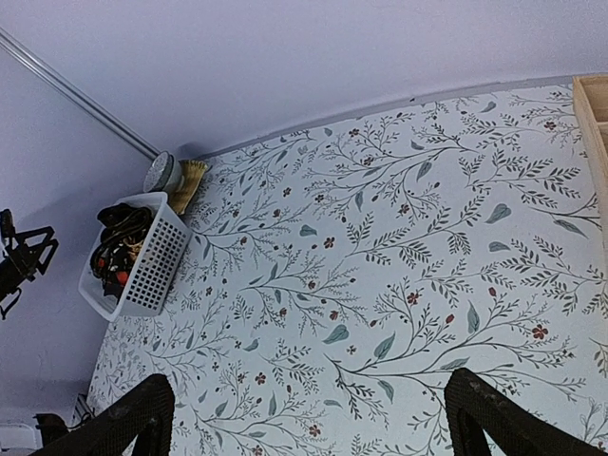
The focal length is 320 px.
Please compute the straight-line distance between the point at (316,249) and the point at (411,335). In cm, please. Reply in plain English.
The distance of the point at (316,249) from the point at (411,335) is about 17.8 centimetres.
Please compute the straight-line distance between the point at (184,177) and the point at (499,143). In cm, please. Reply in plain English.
The distance of the point at (184,177) from the point at (499,143) is about 66.8 centimetres.
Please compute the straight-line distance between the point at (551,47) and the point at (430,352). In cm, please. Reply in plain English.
The distance of the point at (551,47) from the point at (430,352) is about 42.0 centimetres.
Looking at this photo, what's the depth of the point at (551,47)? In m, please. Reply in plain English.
The range from the camera to the point at (551,47) is 0.303 metres.
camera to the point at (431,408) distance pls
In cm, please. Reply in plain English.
The range from the camera to the point at (431,408) is 25.5 centimetres.
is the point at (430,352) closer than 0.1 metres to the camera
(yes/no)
no
